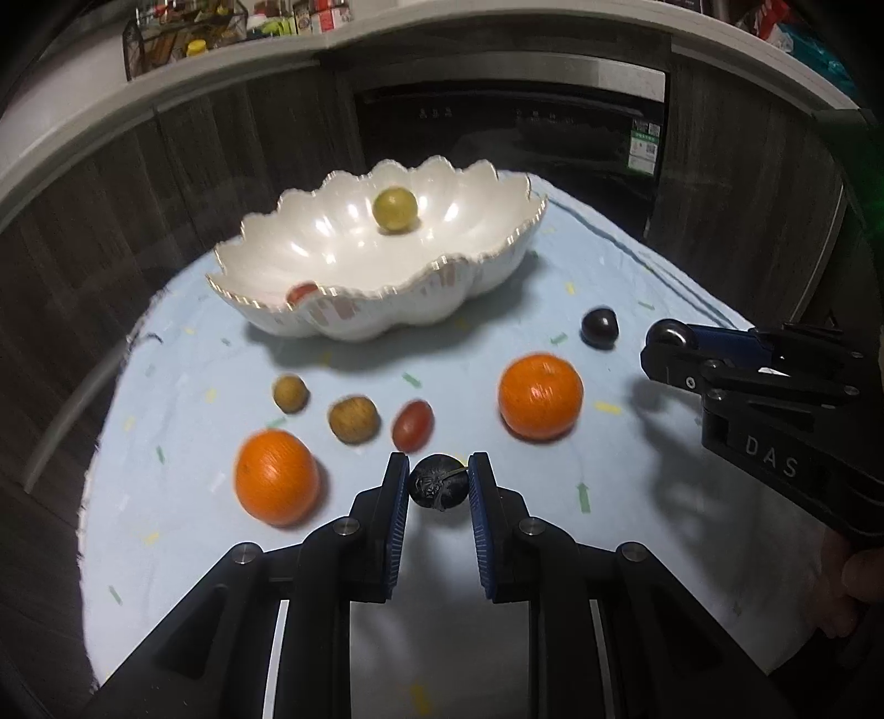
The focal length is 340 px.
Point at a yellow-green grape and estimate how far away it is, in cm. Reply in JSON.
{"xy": [394, 208], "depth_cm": 31.1}
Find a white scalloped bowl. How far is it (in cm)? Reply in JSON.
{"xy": [310, 259], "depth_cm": 32.2}
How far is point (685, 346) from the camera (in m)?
0.133
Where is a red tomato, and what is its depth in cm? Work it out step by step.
Position in the image: (411, 424)
Edges: (396, 418), (431, 435)
Size in pixels = √((431 - 396)² + (435 - 418)²) = 39 px
Actual size ≈ 2.0 cm
Distance from the camera = focal length × actual size / size in pixels = 340 × 2.0 / 39 = 17.4 cm
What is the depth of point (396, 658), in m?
0.105
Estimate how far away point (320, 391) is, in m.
0.212
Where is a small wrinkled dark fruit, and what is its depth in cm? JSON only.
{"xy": [438, 481], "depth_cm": 11.2}
